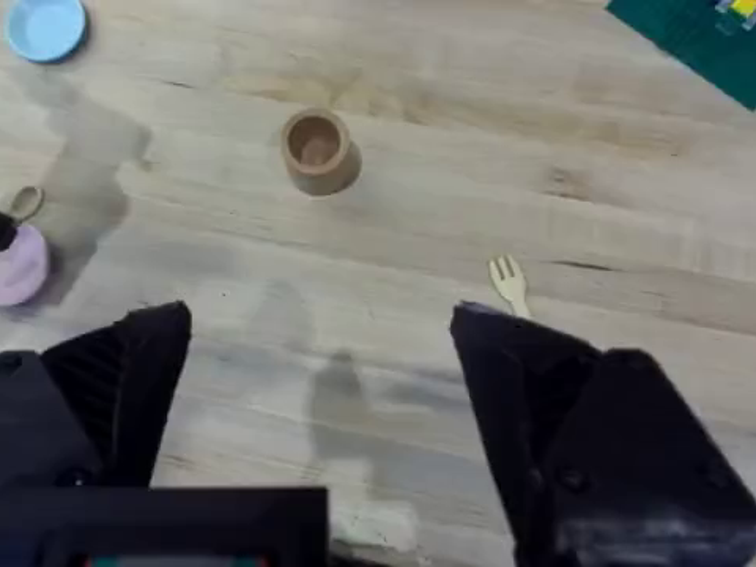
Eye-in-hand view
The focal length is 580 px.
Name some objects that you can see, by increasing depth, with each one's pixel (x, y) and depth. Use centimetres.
- wooden fork: [507, 277], 50.1 cm
- brown wooden cup: [320, 156], 50.7 cm

